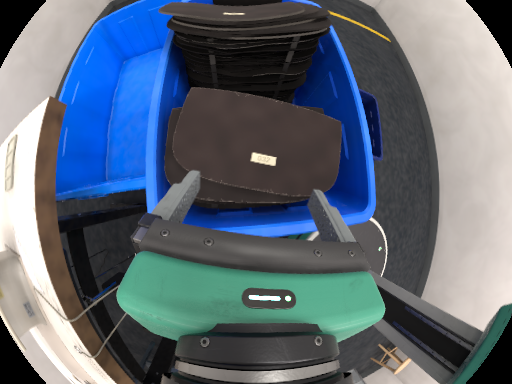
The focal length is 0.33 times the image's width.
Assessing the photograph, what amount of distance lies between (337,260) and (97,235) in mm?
1291

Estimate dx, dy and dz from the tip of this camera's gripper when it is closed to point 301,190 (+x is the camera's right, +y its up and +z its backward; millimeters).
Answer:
(72, -1, -103)

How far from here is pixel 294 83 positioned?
13.69 inches

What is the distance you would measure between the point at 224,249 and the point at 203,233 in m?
0.013

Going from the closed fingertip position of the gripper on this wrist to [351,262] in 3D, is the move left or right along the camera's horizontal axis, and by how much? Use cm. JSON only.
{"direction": "right", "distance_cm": 4.6}

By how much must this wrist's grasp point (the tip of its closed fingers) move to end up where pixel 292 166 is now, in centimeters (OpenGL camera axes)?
(5.7, 3.8, -10.1)

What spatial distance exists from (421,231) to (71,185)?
231.7cm

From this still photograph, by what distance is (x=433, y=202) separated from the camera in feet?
3.392

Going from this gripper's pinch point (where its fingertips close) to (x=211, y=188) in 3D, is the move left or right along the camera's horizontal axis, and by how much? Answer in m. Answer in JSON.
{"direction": "left", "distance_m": 0.069}

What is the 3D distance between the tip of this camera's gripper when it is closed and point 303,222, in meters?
0.120

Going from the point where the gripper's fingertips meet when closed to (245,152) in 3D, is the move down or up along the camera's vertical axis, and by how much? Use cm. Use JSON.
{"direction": "up", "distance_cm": 5.8}

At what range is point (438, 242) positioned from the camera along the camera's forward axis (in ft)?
3.061

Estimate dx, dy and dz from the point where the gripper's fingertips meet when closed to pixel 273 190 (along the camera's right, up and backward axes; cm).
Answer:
(2.6, -0.1, -9.8)

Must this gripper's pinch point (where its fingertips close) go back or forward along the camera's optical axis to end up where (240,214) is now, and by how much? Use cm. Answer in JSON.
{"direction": "forward", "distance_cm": 12.8}

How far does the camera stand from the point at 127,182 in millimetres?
270

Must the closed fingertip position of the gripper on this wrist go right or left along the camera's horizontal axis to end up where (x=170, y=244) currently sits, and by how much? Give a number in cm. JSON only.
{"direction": "left", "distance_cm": 3.6}

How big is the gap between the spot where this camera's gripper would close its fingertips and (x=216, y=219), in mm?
135

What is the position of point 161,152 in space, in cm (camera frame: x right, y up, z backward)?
(-15.4, 6.4, -24.4)

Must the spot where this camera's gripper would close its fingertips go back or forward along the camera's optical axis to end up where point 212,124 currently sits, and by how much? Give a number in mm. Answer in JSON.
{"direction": "forward", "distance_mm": 86}

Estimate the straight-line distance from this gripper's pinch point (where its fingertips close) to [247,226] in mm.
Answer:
94
